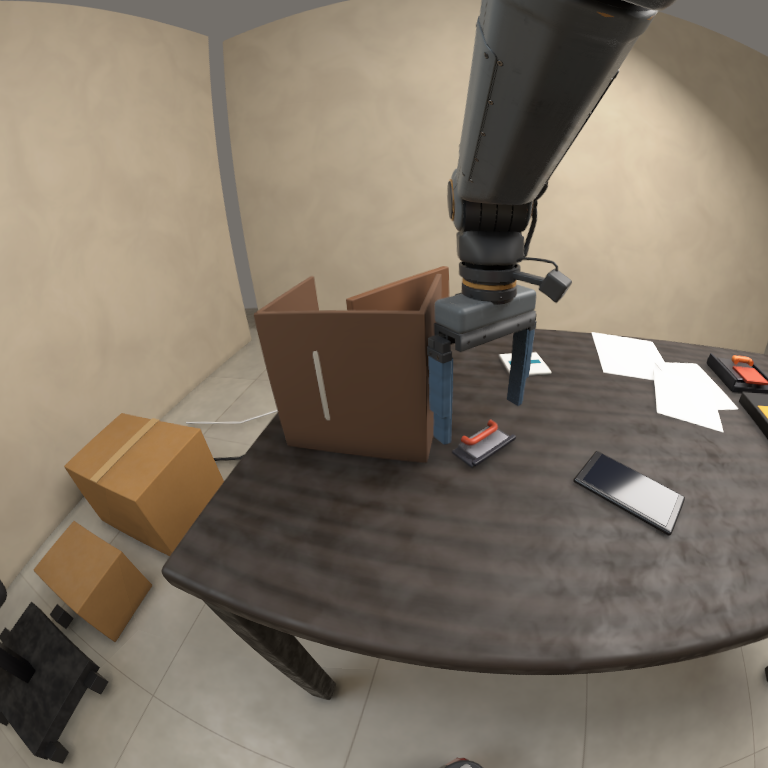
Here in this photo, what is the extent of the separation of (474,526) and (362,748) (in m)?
0.785

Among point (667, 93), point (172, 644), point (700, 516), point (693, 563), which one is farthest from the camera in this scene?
point (667, 93)

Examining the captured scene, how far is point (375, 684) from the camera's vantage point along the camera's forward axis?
74.8 cm

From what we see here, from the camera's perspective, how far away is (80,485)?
3.581 feet

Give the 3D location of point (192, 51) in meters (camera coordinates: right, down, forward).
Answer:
(-1.318, -2.288, 1.497)

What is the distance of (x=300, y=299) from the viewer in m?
0.548

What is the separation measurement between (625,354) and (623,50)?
2.584 feet

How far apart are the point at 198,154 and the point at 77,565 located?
244.5 centimetres

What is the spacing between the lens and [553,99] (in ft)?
0.437

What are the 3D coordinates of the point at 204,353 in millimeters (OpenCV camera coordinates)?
(-1246, -212, 2310)

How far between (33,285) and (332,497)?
66.97 inches

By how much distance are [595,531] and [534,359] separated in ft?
1.405

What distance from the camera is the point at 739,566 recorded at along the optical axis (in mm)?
253

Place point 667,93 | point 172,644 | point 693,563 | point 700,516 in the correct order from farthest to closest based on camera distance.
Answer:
point 667,93 → point 172,644 → point 700,516 → point 693,563

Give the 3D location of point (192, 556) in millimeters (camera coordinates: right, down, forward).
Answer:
(-237, 214, 373)

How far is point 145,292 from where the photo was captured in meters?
1.736

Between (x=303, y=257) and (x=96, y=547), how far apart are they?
229.9 centimetres

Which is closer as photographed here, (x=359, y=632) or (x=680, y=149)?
(x=359, y=632)

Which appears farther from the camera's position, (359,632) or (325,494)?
(325,494)

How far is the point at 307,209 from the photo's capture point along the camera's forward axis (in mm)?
2367

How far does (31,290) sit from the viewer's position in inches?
40.52

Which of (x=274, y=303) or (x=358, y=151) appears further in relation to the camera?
(x=358, y=151)

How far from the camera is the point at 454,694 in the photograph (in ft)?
2.304
